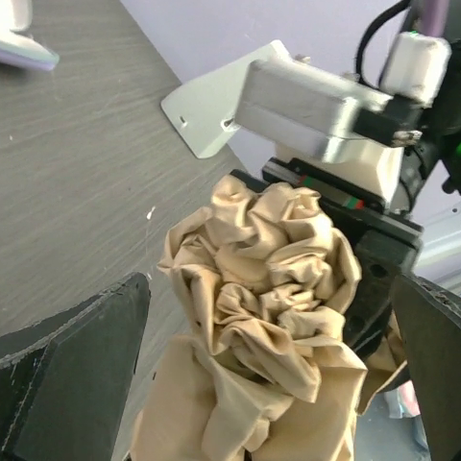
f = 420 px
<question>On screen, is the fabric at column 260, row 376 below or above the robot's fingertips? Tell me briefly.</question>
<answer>In the camera image, the fabric at column 260, row 376 is below the robot's fingertips.</answer>
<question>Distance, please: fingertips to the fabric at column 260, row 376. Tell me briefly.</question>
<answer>Measured at the fingertips, my distance to the fabric at column 260, row 376 is 3.4 cm.</answer>
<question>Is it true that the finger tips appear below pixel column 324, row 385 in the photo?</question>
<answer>No.</answer>
